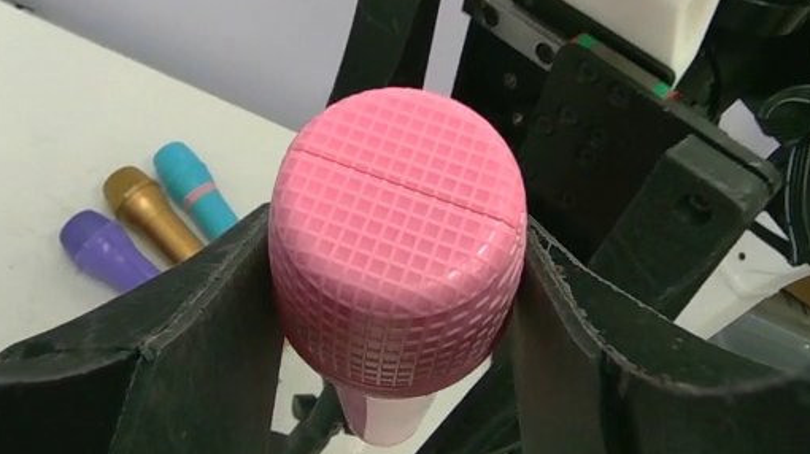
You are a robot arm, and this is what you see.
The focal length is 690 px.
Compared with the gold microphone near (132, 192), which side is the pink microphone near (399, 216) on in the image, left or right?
Right

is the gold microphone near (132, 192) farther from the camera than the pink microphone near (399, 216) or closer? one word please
Farther

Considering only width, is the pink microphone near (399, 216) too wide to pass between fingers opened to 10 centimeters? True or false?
False

